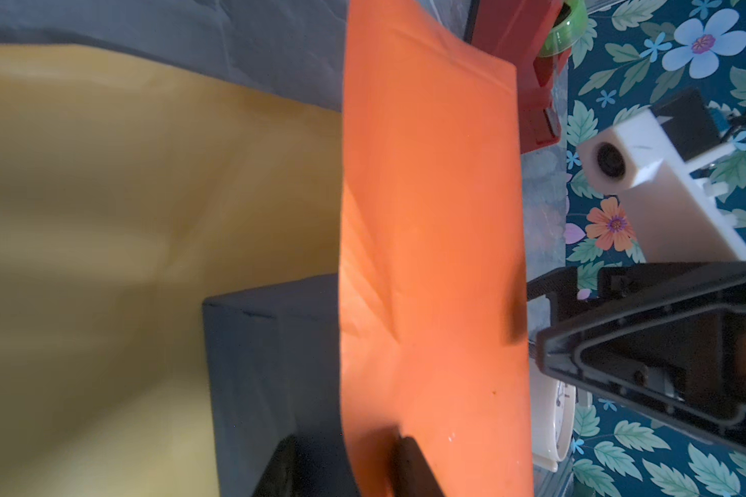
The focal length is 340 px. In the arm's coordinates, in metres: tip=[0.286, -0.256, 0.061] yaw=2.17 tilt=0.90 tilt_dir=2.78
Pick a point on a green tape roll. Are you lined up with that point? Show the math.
Green tape roll: at (566, 34)
Spot straight below the gripper: (244, 405)
Offset right in the image: about 0.231 m
Offset up in the image: about 0.214 m
Image right, in the arm's axes = (cos(yaw), sin(yaw)) = (cos(2.17), sin(2.17)) = (-0.564, 0.826)
Image up, in the arm's axes = (-sin(yaw), cos(yaw)) = (-0.826, -0.564)
Move = offset right * image right + offset up * image up = 0.231 * (-0.564, 0.826) + 0.214 * (-0.826, -0.564) = (-0.307, 0.070) m
Target = tip + move = (0.286, -0.256) + (-0.307, 0.070) = (-0.021, -0.186) m
Length of the move = sqrt((-0.307)^2 + 0.070^2) = 0.315 m
Lined up (within 0.02 m)? 0.315 >= 0.02, so no
